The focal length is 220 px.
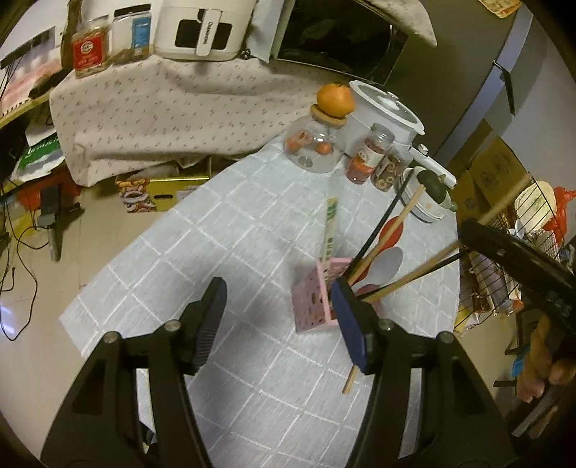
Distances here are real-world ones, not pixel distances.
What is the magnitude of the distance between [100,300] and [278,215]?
317mm

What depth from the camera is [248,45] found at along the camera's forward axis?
18.11 inches

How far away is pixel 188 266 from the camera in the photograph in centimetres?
28.9

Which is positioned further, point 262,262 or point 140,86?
point 140,86

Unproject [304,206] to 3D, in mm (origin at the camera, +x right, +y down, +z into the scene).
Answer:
(48, -38, 409)

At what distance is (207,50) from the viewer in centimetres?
33.8

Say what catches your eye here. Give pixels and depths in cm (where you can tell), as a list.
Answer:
- wire rack (525,217)
- grey checked tablecloth (201,252): 30.6 cm
- pink utensil holder (316,295): 22.8 cm
- white spoon (387,261): 22.5 cm
- red spoon (393,239): 23.4 cm

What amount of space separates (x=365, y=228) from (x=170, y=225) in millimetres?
361

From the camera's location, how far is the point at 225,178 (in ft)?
1.301

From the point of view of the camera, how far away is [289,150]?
0.470 metres

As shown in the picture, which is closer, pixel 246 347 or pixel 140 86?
pixel 246 347

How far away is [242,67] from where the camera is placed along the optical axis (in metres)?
0.450

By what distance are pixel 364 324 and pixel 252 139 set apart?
0.624 m

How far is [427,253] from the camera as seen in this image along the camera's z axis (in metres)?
0.439

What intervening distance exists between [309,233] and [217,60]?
46.9 cm

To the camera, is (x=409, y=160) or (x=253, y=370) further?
(x=409, y=160)

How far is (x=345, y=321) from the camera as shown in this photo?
3.70 inches

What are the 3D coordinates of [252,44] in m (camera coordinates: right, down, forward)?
(-0.069, -0.496, 0.448)
